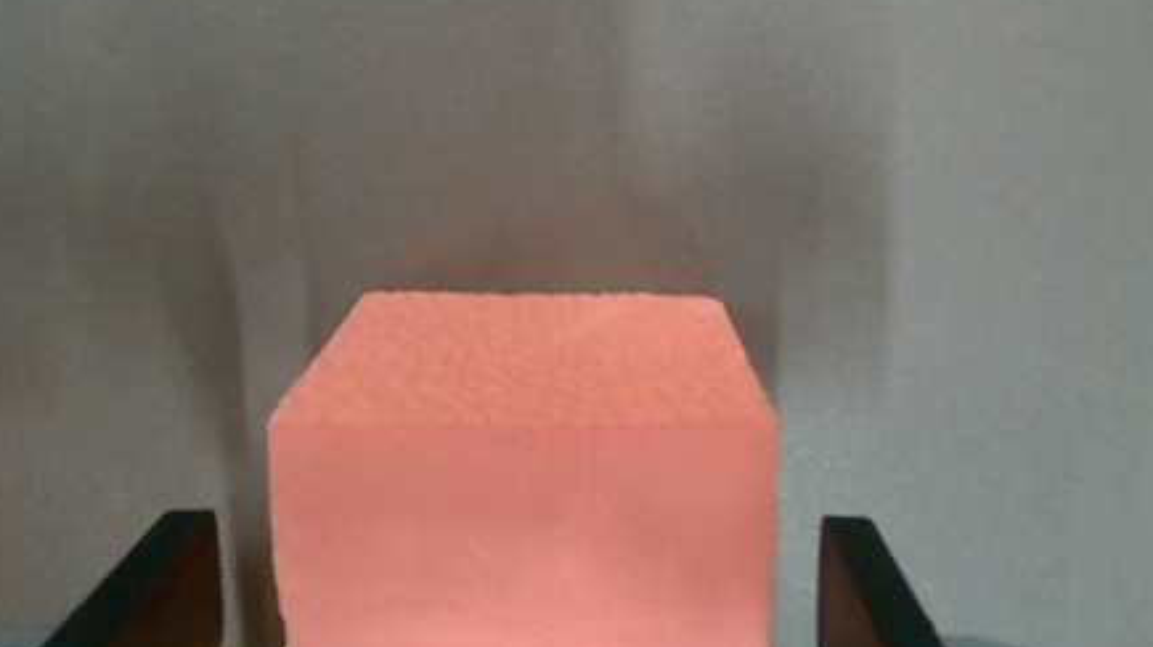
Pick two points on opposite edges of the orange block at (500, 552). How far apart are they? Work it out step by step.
Physical span: about 5.5 cm
Endpoints: (276, 552), (772, 552)
Span in the image = 772 - 276 = 496 px
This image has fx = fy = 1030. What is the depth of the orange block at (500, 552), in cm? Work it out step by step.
Distance from the camera = focal length * physical span / span in the image = 1030 * 5.5 / 496 = 11.4 cm
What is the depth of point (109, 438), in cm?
17.8
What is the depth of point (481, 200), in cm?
17.2
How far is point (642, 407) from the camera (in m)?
0.117
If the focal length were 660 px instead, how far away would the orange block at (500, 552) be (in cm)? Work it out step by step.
Distance from the camera = focal length * physical span / span in the image = 660 * 5.5 / 496 = 7.3 cm
